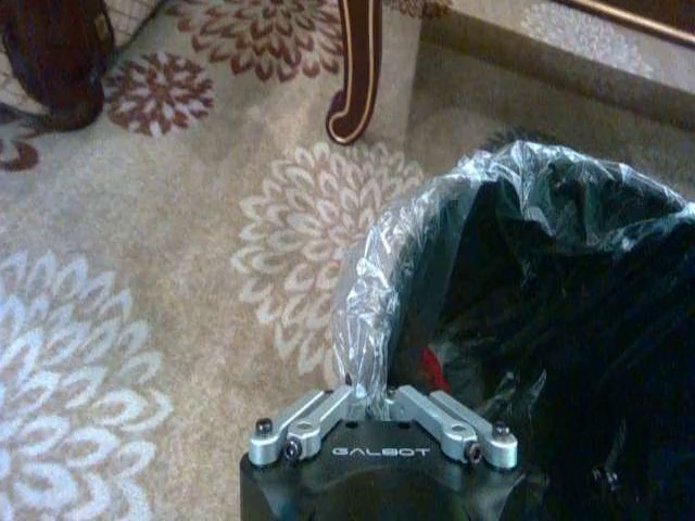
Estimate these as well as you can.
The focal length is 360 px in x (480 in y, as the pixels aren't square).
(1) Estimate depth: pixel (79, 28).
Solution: ~58.5 centimetres.
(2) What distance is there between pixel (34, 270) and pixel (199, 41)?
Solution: ~51.3 centimetres.
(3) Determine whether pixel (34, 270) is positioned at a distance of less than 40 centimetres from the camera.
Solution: Nope.
